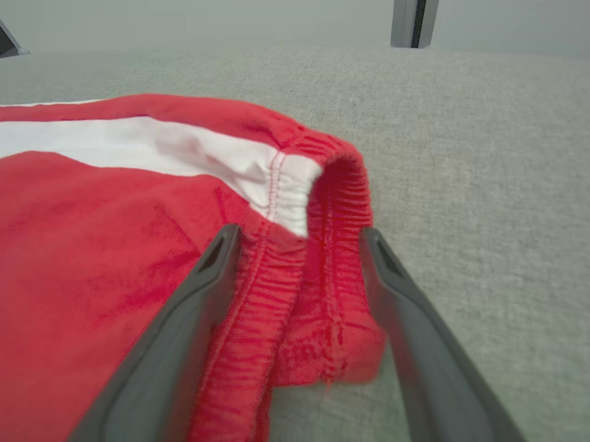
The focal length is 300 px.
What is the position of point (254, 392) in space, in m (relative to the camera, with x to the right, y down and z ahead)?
(-0.011, 0.046, 0.082)

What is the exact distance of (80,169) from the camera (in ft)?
0.50

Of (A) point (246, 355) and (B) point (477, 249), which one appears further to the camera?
(B) point (477, 249)

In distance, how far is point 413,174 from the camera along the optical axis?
137 mm

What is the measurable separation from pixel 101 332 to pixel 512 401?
12.7 centimetres

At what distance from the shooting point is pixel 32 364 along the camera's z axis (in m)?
0.10

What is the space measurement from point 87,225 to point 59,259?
1.6cm

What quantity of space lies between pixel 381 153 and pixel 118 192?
124 millimetres

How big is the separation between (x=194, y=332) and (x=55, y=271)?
82 millimetres

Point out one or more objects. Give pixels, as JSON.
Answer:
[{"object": "elastic waistband", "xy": [304, 289]}]

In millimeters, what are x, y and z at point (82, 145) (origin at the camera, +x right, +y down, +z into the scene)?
(-117, -42, 166)

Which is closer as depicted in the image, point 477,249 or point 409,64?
point 477,249

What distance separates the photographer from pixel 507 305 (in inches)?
3.75

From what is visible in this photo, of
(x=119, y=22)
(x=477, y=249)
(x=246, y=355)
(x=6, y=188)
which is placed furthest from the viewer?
(x=119, y=22)

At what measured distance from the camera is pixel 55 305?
0.356ft

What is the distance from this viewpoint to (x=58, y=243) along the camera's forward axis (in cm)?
12.2

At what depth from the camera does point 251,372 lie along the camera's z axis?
0.276 feet

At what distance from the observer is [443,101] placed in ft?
0.58
